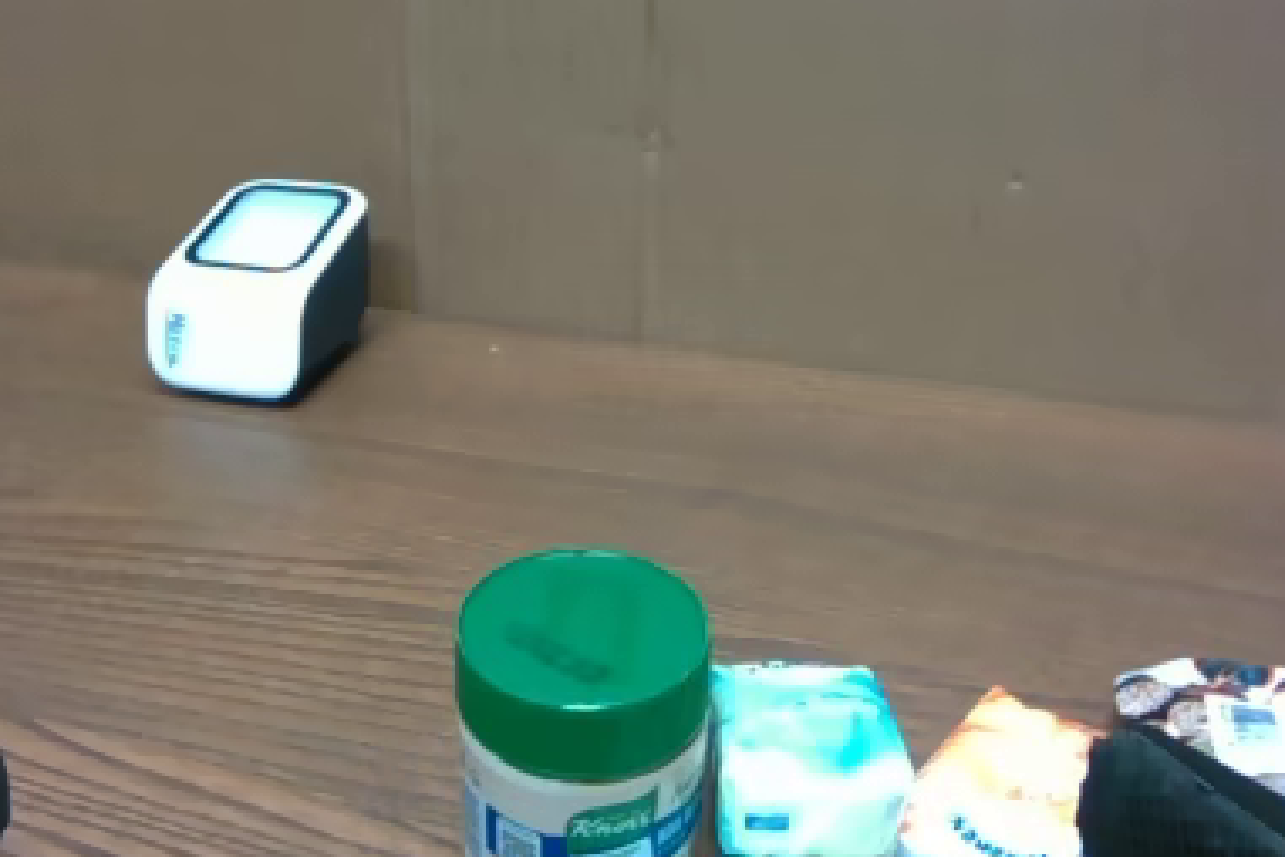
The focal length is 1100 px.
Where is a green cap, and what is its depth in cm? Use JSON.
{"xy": [585, 622], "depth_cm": 27.5}
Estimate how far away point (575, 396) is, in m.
0.588
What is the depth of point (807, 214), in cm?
59.3
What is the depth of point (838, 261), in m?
0.599
